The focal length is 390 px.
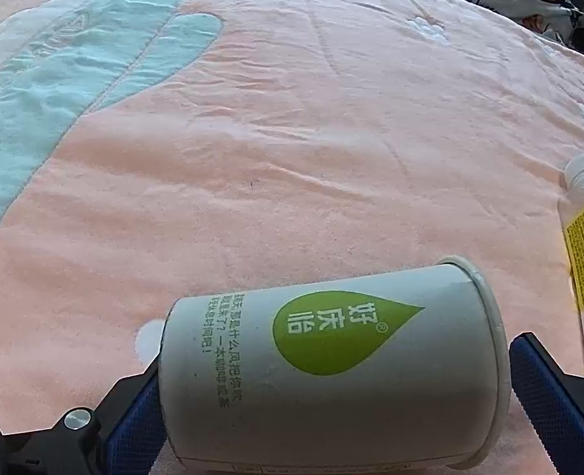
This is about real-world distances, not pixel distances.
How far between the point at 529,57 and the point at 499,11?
2.446ft

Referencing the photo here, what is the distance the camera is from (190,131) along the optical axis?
196mm

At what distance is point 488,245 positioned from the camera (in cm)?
18.6

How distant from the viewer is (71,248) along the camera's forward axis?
6.03 inches

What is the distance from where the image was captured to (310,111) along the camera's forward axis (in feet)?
0.711

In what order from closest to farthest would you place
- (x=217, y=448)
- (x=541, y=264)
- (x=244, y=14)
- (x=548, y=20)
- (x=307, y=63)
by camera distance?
(x=217, y=448) < (x=541, y=264) < (x=307, y=63) < (x=244, y=14) < (x=548, y=20)

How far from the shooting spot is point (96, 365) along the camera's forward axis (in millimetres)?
129

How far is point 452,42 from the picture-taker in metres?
0.312

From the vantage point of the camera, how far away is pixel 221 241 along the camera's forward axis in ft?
0.544

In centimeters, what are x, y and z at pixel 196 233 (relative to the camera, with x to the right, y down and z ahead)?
(-4.1, -0.2, 16.6)

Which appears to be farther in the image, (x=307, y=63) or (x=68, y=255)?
(x=307, y=63)

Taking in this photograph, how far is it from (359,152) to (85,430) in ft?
0.594

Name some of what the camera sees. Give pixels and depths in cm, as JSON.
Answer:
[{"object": "pink fleecy blanket", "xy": [288, 101], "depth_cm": 21.8}, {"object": "paper cup", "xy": [332, 368], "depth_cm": 8.2}]

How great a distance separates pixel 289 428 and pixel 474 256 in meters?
0.139

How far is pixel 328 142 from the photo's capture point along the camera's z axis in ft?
0.673

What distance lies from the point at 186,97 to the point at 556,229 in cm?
23.7

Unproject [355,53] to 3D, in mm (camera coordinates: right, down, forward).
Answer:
(43, -134, 261)

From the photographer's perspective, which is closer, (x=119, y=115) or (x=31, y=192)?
(x=31, y=192)
